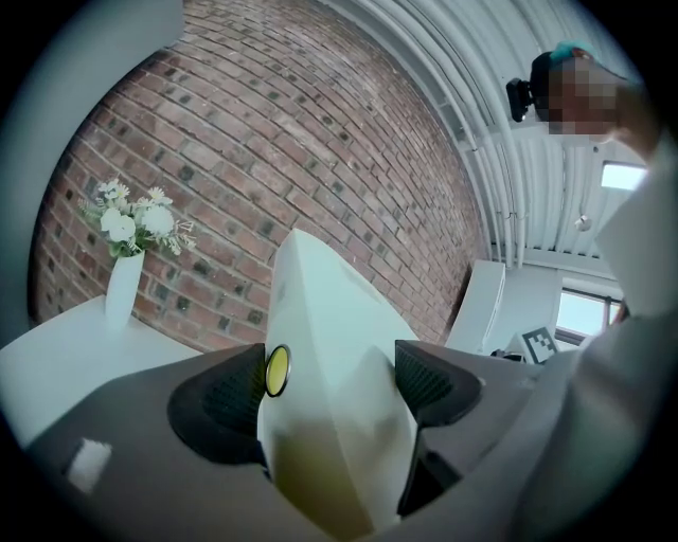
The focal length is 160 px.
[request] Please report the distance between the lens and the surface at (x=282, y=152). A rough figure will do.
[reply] approx. 39 centimetres
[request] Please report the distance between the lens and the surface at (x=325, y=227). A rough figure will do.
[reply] approx. 49 centimetres
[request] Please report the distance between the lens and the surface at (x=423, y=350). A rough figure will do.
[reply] approx. 6 centimetres
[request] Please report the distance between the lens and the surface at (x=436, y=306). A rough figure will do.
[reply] approx. 97 centimetres
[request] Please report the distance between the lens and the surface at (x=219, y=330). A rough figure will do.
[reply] approx. 37 centimetres
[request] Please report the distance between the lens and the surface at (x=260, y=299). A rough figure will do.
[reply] approx. 42 centimetres
